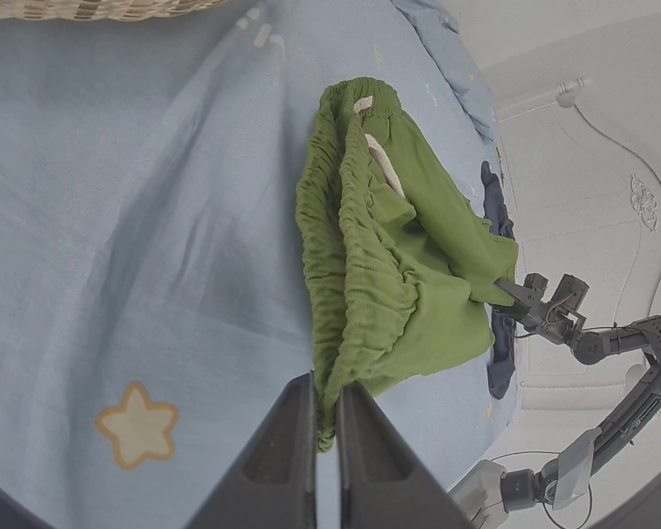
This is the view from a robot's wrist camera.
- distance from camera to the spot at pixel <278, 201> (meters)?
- The camera is 0.161 meters from the spot at pixel <278, 201>.
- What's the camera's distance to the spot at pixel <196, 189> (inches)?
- Its depth is about 4.8 inches.
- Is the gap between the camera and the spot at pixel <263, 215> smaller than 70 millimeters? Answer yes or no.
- no
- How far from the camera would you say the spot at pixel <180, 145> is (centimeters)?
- I'd say 11.6 centimeters.
